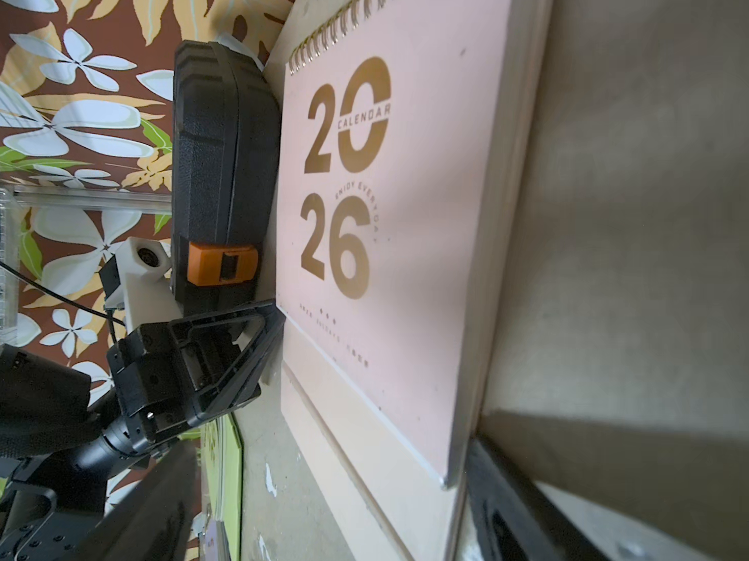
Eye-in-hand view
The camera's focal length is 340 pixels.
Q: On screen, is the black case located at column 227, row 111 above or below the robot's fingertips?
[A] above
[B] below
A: A
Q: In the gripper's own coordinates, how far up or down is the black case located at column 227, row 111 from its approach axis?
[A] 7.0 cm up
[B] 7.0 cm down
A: A
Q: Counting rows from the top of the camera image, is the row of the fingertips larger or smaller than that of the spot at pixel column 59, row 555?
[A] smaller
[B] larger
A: A
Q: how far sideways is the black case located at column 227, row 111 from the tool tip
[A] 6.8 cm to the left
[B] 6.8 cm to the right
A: A
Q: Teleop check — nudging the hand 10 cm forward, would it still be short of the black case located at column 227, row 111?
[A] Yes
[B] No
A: A
